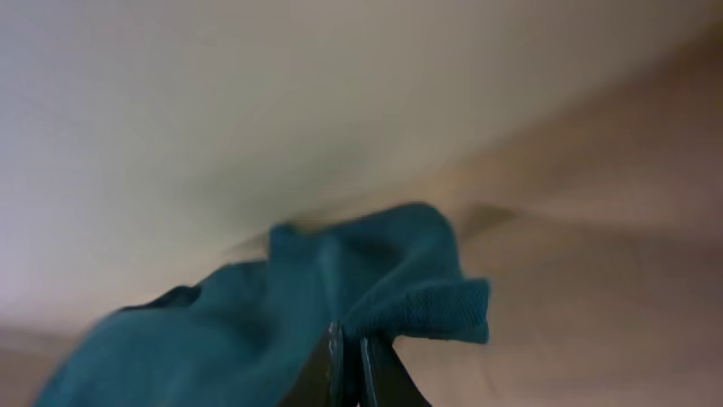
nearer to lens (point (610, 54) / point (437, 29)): point (437, 29)
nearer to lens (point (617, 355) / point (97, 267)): point (617, 355)
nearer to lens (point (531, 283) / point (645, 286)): point (645, 286)
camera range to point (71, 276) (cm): 71.4
